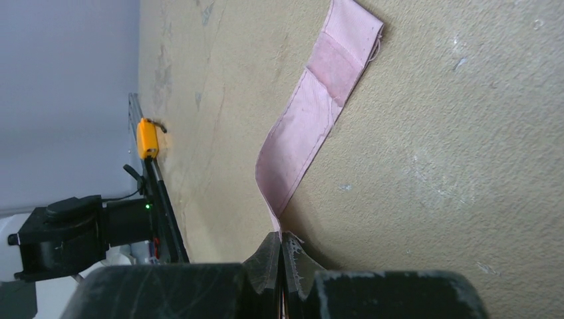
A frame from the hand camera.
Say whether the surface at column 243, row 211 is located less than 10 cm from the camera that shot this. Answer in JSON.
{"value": false}
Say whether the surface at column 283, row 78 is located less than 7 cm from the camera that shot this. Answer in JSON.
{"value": false}
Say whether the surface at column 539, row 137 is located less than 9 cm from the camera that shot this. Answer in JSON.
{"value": true}
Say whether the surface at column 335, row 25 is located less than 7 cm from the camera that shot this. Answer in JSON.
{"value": false}
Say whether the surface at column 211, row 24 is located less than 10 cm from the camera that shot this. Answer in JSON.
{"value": false}
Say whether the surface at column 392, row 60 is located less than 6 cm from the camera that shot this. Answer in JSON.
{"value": false}
